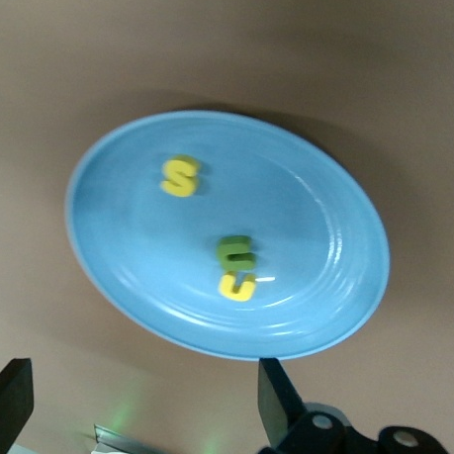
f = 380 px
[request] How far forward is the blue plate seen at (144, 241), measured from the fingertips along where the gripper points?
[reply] 0.109 m forward.
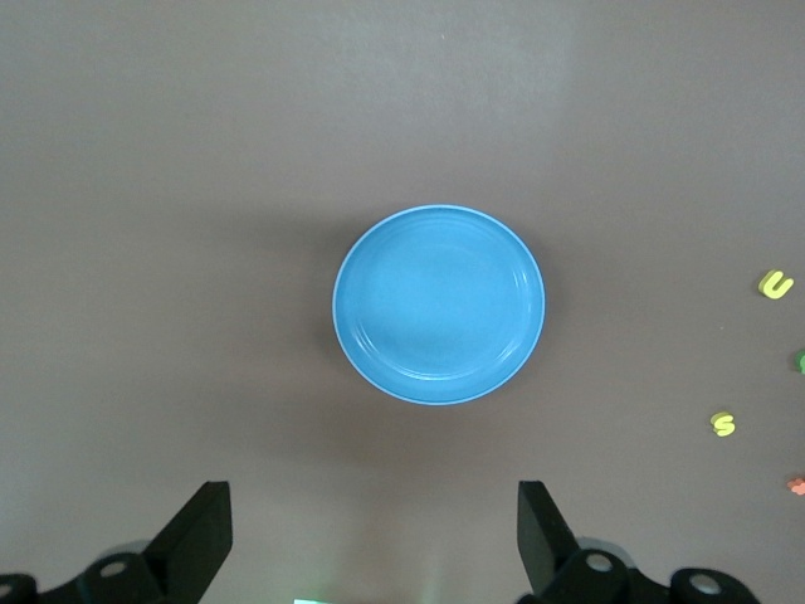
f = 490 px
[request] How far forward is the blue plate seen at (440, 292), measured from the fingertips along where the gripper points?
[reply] 0.309 m forward.
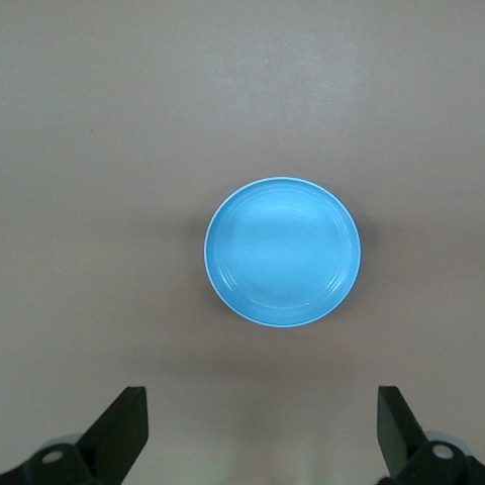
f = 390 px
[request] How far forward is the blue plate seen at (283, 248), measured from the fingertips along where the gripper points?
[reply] 0.351 m forward.
